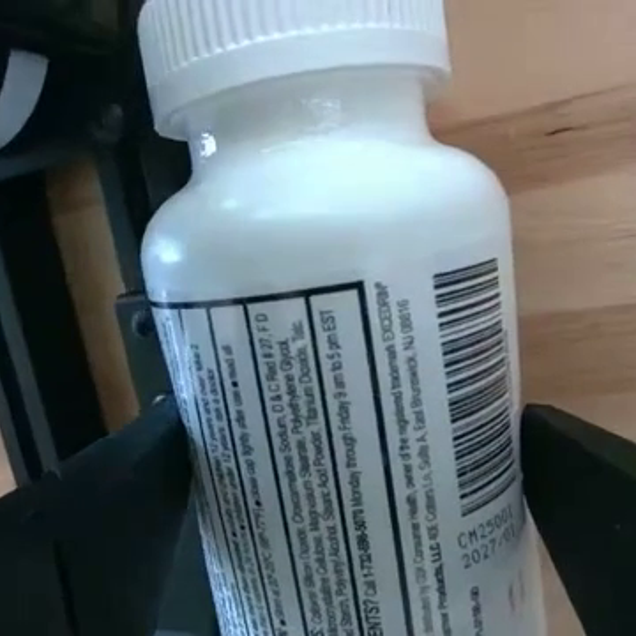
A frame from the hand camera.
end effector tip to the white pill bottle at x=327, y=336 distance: 0.037 m
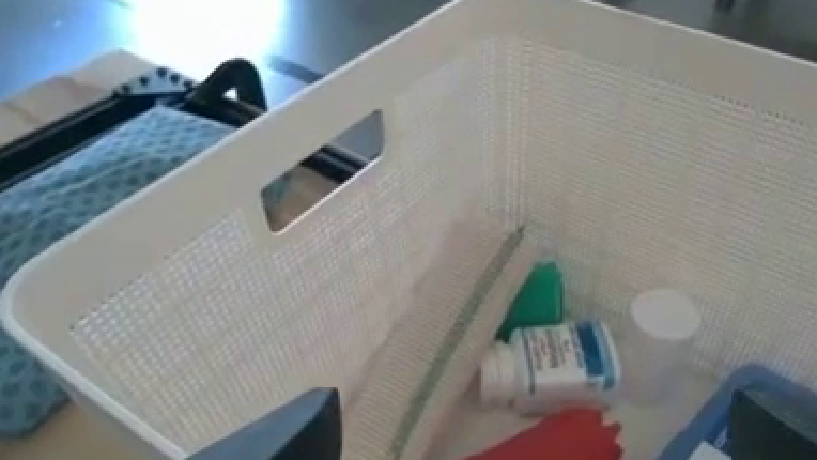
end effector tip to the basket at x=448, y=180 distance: 0.305 m
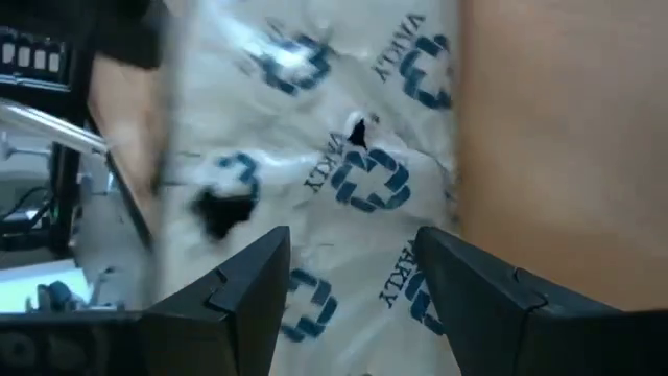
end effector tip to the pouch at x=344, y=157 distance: 0.045 m
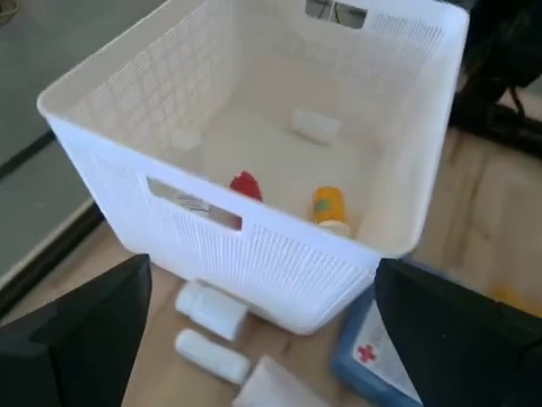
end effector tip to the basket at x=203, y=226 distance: 0.181 m
